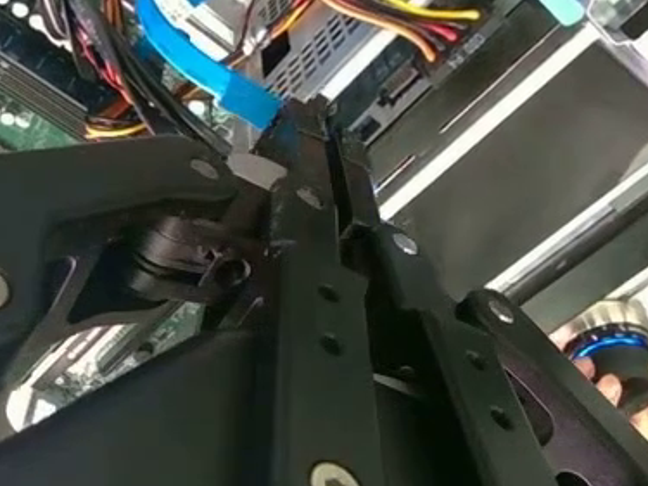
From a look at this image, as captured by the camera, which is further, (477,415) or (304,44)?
(304,44)

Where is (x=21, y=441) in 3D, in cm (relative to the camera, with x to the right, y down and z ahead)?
(-2.7, 1.8, 6.1)

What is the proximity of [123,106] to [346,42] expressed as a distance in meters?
0.121

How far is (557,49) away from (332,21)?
0.240 ft

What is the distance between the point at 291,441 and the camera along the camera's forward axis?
0.066 m

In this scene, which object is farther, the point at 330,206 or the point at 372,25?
the point at 372,25

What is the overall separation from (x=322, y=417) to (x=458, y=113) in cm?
14.4

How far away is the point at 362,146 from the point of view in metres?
0.154

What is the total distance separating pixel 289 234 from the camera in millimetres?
106

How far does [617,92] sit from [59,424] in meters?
0.228

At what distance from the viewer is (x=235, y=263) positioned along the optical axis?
0.369ft

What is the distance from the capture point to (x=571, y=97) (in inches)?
10.41

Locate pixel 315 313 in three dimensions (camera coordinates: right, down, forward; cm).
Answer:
(-0.1, 0.9, 8.7)

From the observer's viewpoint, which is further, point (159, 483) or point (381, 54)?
point (381, 54)

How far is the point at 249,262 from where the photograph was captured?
0.112 m

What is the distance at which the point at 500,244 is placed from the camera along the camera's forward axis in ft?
0.780

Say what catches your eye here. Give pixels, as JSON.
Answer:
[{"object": "blue flat cable", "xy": [165, 35]}]

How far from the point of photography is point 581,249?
0.692 ft
